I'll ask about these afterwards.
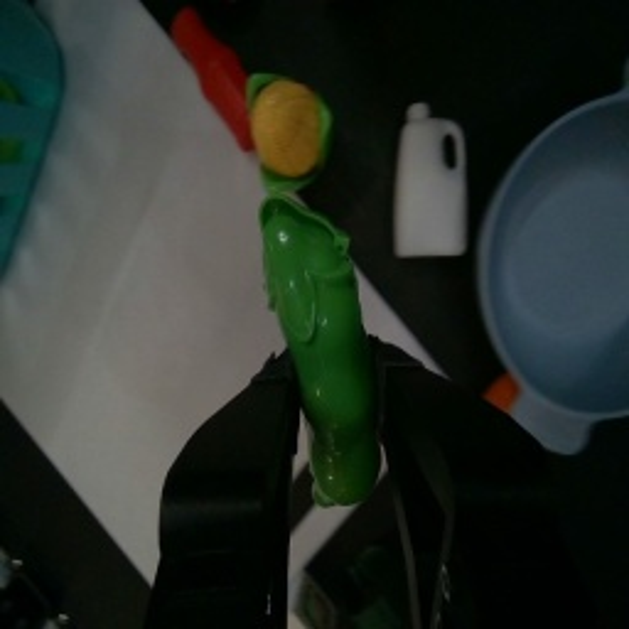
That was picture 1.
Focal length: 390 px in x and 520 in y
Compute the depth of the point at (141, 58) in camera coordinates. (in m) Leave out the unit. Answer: 0.26
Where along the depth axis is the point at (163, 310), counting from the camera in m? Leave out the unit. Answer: 0.28
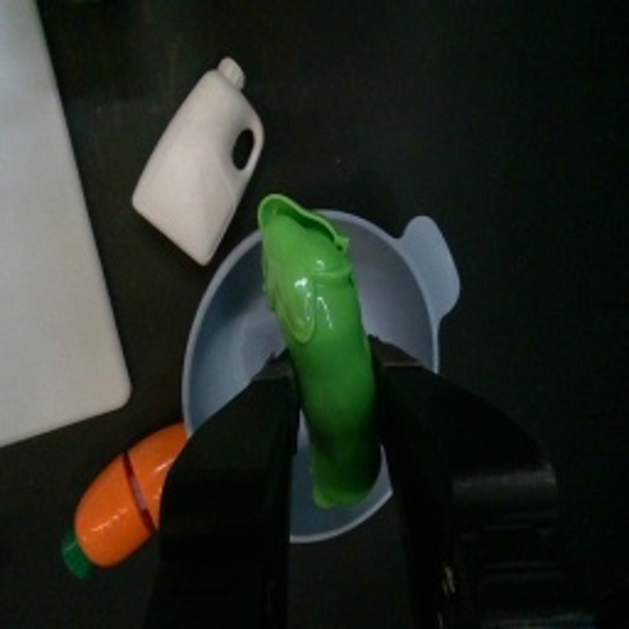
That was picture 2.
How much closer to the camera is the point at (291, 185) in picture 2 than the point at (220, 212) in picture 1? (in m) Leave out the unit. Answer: 0.04
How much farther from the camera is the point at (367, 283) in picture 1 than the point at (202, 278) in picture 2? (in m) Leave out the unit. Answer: 0.03
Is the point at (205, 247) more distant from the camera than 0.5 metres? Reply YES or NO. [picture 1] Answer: NO
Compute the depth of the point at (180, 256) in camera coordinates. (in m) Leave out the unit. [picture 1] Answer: 0.27
